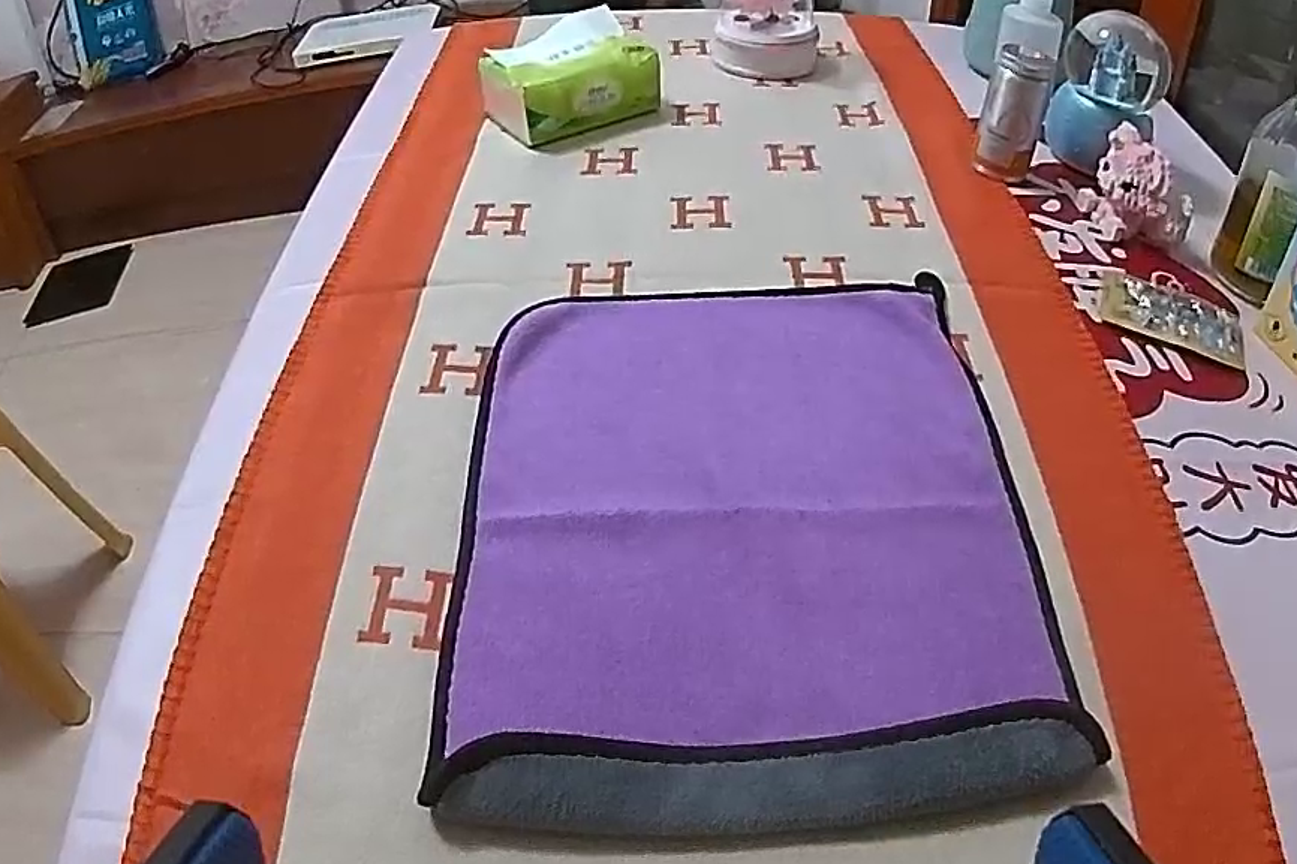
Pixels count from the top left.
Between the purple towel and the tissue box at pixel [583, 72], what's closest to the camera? The purple towel.
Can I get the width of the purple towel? 295 mm.
